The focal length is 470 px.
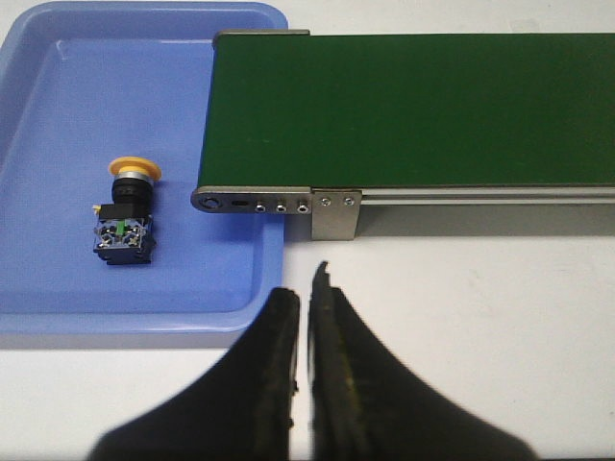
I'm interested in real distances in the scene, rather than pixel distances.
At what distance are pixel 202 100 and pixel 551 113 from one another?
295 millimetres

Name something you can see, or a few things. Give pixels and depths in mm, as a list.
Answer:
- blue tray [58, 311]: 339 mm
- button [128, 212]: 346 mm

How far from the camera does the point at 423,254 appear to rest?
1.199ft

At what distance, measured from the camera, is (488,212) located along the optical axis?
1.258 feet

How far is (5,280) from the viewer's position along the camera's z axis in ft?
1.15

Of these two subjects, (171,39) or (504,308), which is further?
(171,39)

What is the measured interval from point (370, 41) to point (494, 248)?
0.19 m

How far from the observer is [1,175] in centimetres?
40.0

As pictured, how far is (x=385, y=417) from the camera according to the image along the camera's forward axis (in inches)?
2.54

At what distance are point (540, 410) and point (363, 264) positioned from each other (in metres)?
0.15

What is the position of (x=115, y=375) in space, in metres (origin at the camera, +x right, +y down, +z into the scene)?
(-0.127, 0.110, 0.314)

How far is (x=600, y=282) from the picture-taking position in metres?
0.35

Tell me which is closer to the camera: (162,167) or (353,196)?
(353,196)

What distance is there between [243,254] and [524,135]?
22.0 cm

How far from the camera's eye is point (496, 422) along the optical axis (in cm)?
30.6

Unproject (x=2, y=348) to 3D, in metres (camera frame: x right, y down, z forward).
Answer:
(-0.207, 0.094, 0.321)

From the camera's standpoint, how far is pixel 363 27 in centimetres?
50.2

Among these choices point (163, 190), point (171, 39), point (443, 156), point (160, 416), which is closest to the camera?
point (160, 416)
